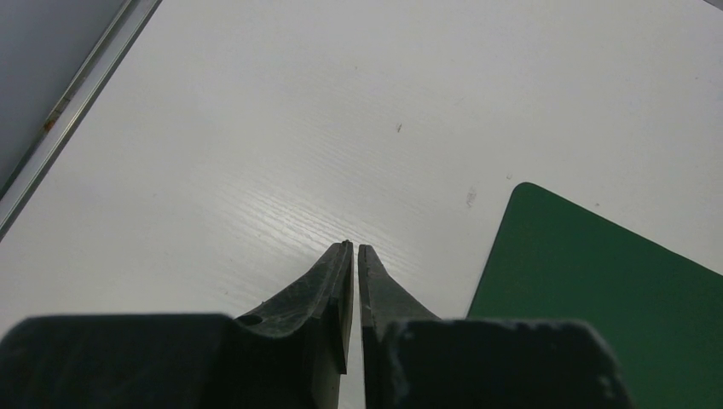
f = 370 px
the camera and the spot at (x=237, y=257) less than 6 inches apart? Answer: No
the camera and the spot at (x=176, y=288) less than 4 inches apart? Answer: No
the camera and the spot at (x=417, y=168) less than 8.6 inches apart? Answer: No
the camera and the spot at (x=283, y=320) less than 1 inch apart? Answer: No
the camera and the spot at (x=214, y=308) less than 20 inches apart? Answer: Yes
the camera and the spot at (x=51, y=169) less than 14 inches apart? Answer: Yes
